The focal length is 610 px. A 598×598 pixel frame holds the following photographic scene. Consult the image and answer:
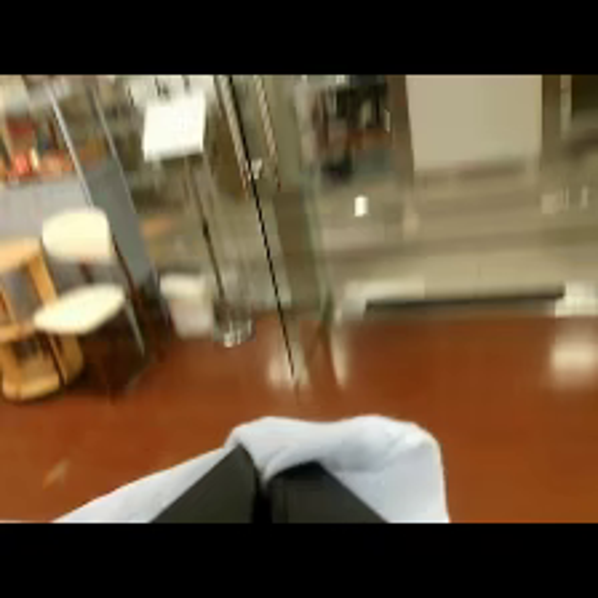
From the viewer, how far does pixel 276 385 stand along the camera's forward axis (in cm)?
121.4

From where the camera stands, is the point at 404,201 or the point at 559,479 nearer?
the point at 559,479

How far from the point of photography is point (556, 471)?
0.891m

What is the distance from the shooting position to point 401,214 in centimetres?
132.2

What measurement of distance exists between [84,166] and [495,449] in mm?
997

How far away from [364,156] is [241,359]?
0.500m

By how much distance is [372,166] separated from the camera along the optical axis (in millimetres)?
1287

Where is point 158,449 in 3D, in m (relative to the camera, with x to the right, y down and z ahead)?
(-0.184, 0.214, 1.119)

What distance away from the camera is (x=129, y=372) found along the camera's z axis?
1.370 meters

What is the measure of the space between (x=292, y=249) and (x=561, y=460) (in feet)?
2.294

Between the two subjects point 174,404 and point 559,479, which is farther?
point 174,404

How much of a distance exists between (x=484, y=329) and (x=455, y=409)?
0.255 m

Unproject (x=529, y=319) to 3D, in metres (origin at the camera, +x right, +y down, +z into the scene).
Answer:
(0.544, -0.028, 1.233)

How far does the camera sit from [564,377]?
1057mm

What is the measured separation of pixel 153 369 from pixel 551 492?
829mm

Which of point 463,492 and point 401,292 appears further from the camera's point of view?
point 401,292

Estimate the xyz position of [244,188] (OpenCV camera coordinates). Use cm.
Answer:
(-3.2, -30.9, 130.4)

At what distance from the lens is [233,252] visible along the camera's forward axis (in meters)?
1.389

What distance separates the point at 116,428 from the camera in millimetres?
1202

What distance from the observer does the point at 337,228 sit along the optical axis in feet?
4.474

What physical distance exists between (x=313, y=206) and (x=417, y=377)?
45.4 cm
